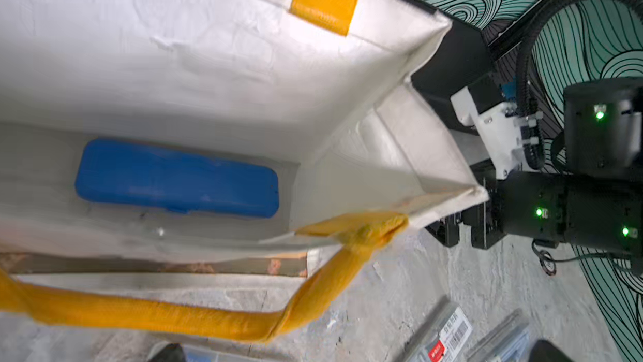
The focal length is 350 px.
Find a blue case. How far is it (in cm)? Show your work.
Position in the image: (128, 172)
Edge pixels: (174, 211), (182, 151)
Size in pixels = sqrt((182 - 174)^2 + (211 - 151)^2) = 61 px
True size ≈ 4.8 cm
Depth = focal length * true size / size in pixels = 350 * 4.8 / 61 = 27.5 cm
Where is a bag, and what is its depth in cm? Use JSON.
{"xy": [76, 9], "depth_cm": 17.2}
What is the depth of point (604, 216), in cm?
26.2
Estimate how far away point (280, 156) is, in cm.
34.4
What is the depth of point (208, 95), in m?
0.246
